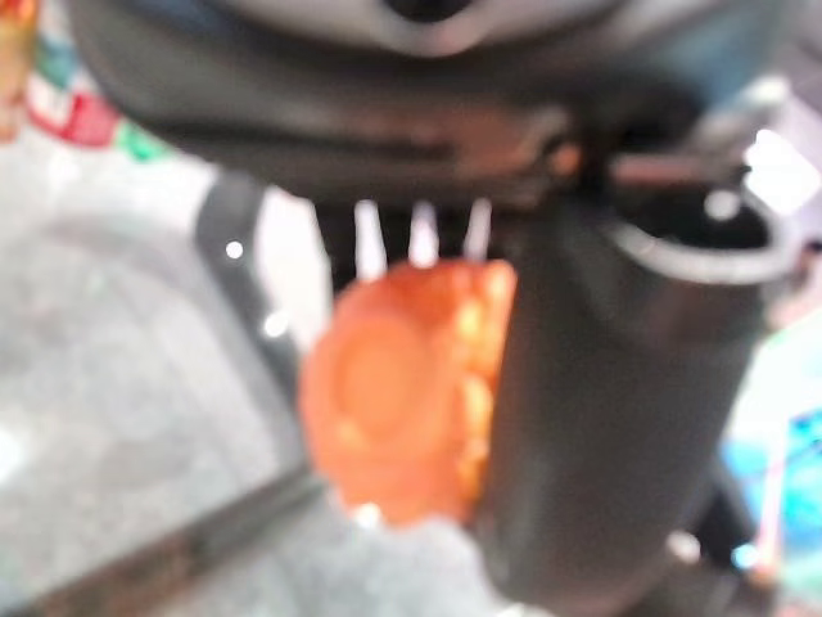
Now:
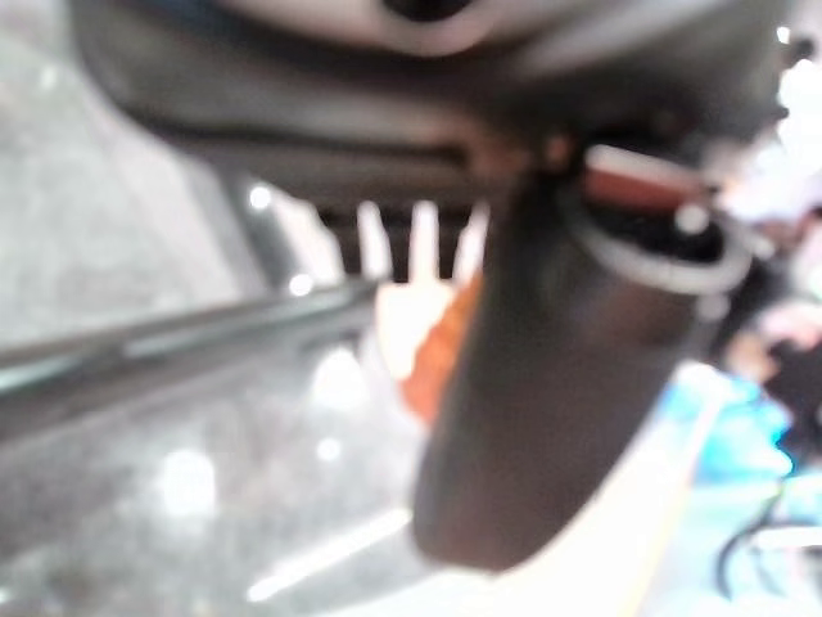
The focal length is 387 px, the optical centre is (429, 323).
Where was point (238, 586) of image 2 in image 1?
out of view
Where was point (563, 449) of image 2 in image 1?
on the gripper
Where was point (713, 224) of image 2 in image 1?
on the gripper
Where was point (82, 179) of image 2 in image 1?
[123, 355]
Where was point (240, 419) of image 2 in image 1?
[283, 577]
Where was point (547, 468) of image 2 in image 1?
on the gripper
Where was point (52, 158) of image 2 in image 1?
[94, 341]
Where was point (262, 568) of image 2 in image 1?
out of view
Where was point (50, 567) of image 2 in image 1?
out of view
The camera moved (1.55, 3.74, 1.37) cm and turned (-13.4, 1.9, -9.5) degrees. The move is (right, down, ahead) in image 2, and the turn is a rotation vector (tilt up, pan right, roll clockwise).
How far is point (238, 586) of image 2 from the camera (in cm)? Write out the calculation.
Match in image 1: out of view, so can't triangulate
Depth by eye ≈ 51.0 cm
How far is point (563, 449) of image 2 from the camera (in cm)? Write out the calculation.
Match in image 1: it moves with the camera, so can't triangulate
Depth by eye ≈ 6.8 cm
